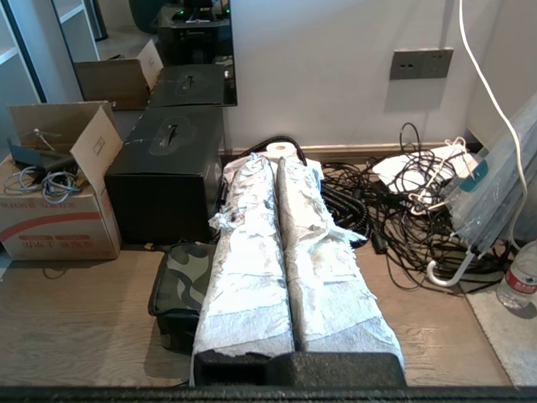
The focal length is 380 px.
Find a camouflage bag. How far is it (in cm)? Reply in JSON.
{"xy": [180, 287], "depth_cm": 75.2}
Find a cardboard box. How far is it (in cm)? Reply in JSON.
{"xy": [117, 81], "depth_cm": 133.5}
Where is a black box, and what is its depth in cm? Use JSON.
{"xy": [164, 172], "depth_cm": 93.5}
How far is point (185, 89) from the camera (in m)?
1.333
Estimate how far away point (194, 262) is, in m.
0.806
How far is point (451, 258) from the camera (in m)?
0.983
